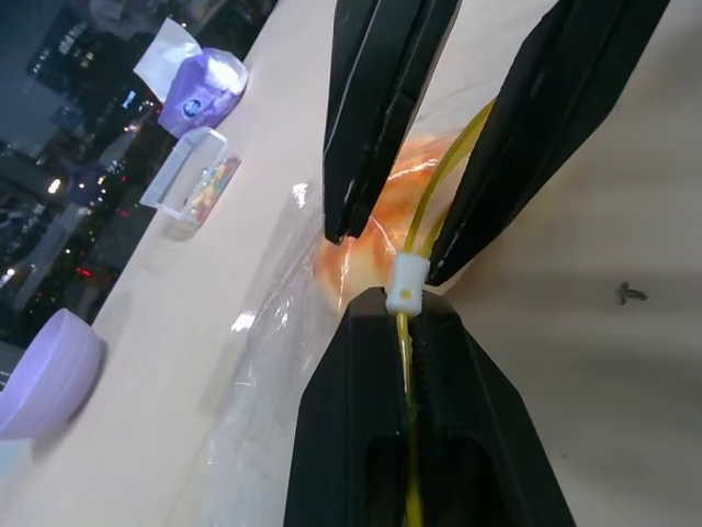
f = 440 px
farther of pixel 410,83 and pixel 287,312 = pixel 287,312
measured depth of pixel 627,287 (inches) = 5.5
pixel 104,311 distance from viewpoint (inches) = 22.2
pixel 391,242 camera distance (inches) = 6.5
distance camera to pixel 517,430 (inches) = 2.4
sensor-to-pixel 54,455 distance (inches) = 17.2
